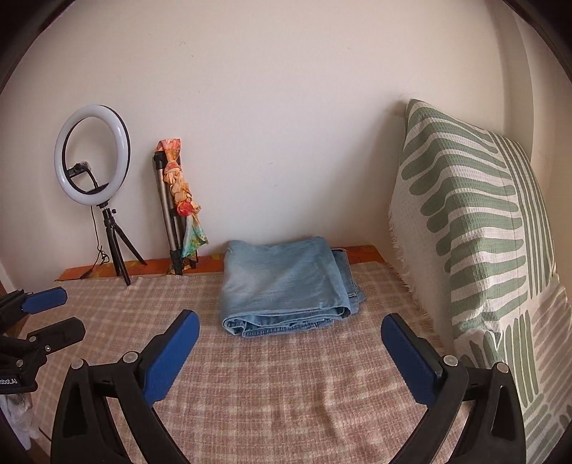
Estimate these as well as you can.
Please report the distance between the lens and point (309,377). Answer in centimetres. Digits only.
29.3
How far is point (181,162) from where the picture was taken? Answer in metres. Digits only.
0.446
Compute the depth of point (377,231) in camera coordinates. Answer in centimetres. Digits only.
59.4
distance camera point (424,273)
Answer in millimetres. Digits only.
395
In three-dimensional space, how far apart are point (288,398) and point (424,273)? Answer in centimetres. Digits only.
35.2
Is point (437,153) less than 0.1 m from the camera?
No.
